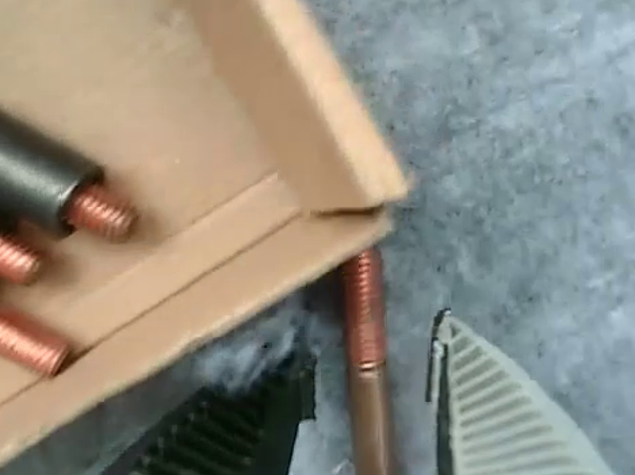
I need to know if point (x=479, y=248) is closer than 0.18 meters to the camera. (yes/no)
yes
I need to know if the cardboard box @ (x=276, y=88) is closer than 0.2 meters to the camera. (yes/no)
yes
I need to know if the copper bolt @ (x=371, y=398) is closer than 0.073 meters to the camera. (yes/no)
no
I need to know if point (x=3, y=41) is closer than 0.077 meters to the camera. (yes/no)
no
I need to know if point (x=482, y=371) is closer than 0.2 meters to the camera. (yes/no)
yes
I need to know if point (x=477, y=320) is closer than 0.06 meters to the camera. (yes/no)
no
